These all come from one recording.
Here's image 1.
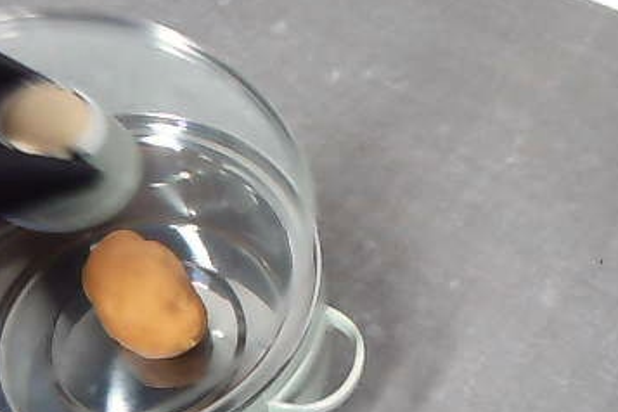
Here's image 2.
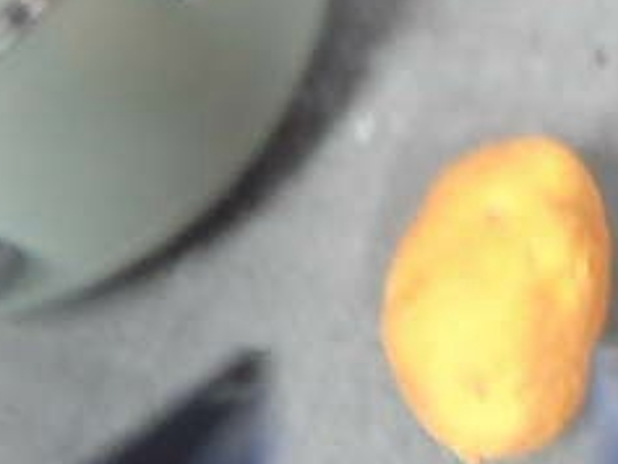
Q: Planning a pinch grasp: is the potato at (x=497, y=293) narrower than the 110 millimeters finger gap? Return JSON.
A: {"estimate": true}
